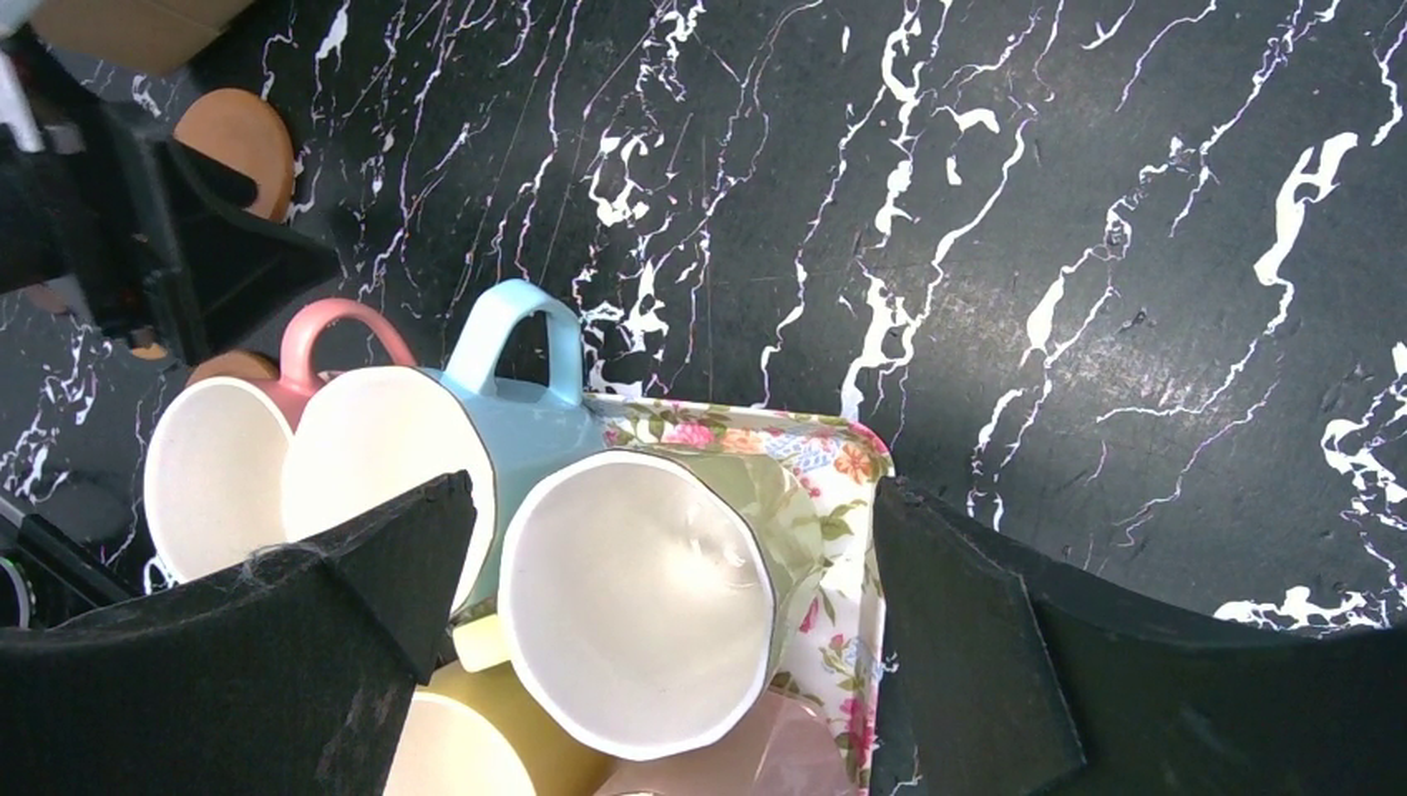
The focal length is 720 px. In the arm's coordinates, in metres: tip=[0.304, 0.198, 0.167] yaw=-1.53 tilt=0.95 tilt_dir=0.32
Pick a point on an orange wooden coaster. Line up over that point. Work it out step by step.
Orange wooden coaster: pixel (231, 128)
Spot straight below the gripper: (814, 455)
Error right in the picture: about -0.312 m
Error up in the picture: about 0.175 m
Picture right, in the arm's axes = (cos(yaw), sin(yaw)) = (cos(-1.53), sin(-1.53)) = (0.041, -0.999)
Picture up, in the arm's axes = (-sin(yaw), cos(yaw)) = (0.999, 0.041)
Move = error right * picture right + error up * picture up = -0.312 * (0.041, -0.999) + 0.175 * (0.999, 0.041) = (0.162, 0.319) m
New position = tip + move = (0.304, 0.198) + (0.162, 0.319) = (0.466, 0.517) m
Length of the move = sqrt(0.162^2 + 0.319^2) = 0.358 m
Lined up to begin with (within 0.02 m)? 0.358 >= 0.02, so no
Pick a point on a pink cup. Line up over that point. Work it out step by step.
Pink cup: pixel (226, 423)
Spot straight below the gripper: (814, 455)
Error right in the picture: about -0.201 m
Error up in the picture: about 0.015 m
Picture right, in the arm's axes = (cos(yaw), sin(yaw)) = (cos(-1.53), sin(-1.53)) = (0.041, -0.999)
Picture up, in the arm's axes = (-sin(yaw), cos(yaw)) = (0.999, 0.041)
Move = error right * picture right + error up * picture up = -0.201 * (0.041, -0.999) + 0.015 * (0.999, 0.041) = (0.007, 0.201) m
New position = tip + move = (0.304, 0.198) + (0.007, 0.201) = (0.311, 0.399) m
Length of the move = sqrt(0.007^2 + 0.201^2) = 0.201 m
Lined up to begin with (within 0.02 m)? 0.201 >= 0.02, so no
